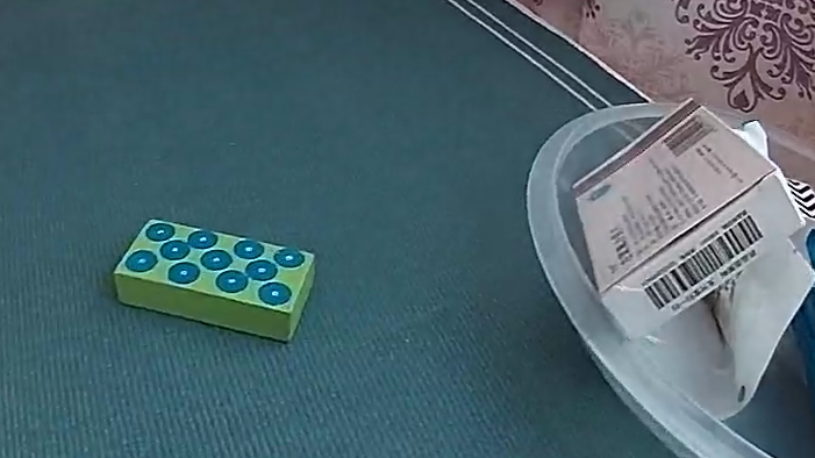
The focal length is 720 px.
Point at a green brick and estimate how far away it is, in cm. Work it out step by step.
Location: (150, 280)
Edges: (123, 255), (306, 298)
Size in the image = sqrt((306 - 123)^2 + (298 - 255)^2) = 188 px
Physical size: about 6.2 cm
Depth = focal length * physical size / size in the image = 720 * 6.2 / 188 = 23.7 cm
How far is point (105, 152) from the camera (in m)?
0.298
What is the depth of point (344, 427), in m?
0.205
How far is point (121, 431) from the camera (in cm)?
19.8
